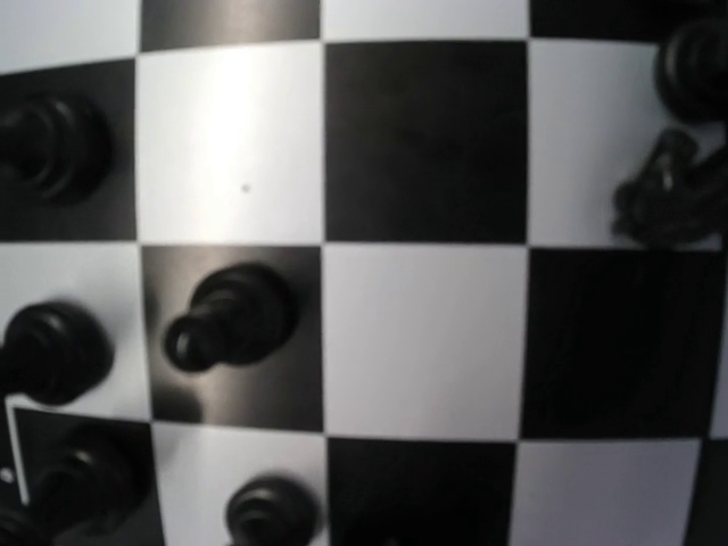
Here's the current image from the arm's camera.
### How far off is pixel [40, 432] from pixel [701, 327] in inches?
roughly 4.7 inches

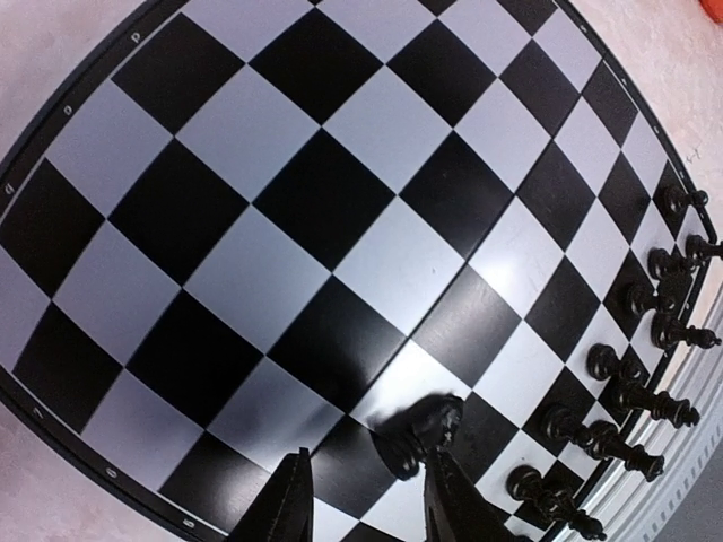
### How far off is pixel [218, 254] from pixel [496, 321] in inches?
roughly 3.7 inches

